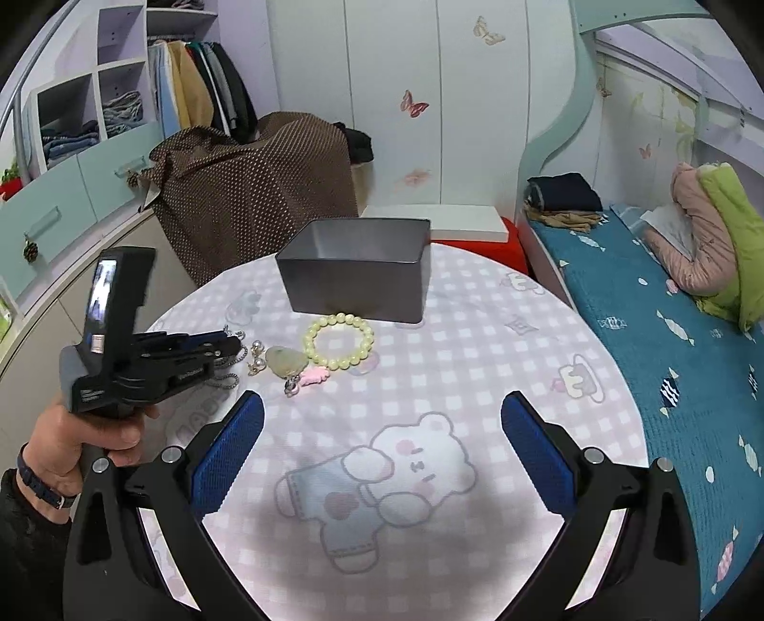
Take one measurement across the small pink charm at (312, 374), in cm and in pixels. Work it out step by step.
Physical size ≈ 2.6 cm
Opposite edges: (300, 377), (330, 372)
Size in pixels = √((330 - 300)² + (377 - 372)²) = 30 px
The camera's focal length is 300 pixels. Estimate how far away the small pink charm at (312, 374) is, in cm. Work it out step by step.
Depth = focal length · physical size / size in pixels = 300 · 2.6 / 30 = 26.0 cm
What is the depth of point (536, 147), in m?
1.059
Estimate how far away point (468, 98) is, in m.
0.999
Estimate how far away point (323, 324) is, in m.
0.293
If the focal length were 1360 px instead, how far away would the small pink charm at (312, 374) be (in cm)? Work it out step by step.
Depth = focal length · physical size / size in pixels = 1360 · 2.6 / 30 = 117.9 cm
